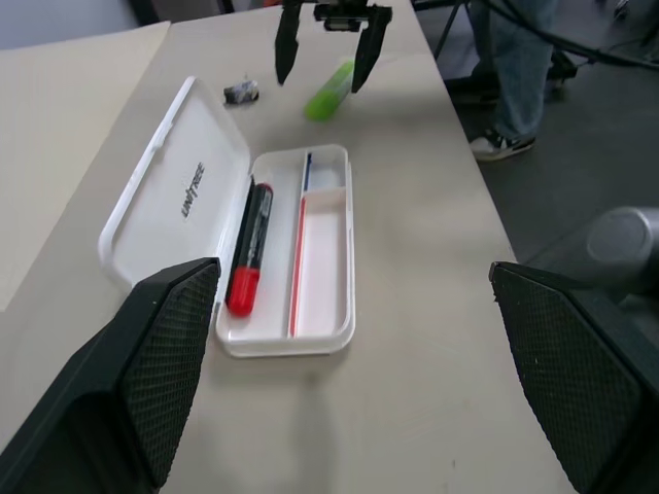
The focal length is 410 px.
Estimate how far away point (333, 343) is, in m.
0.229
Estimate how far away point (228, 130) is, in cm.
31.7
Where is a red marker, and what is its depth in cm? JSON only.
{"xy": [250, 256], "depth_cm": 26.4}
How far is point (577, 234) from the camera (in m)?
0.387
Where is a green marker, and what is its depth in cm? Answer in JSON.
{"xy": [321, 107], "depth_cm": 39.4}
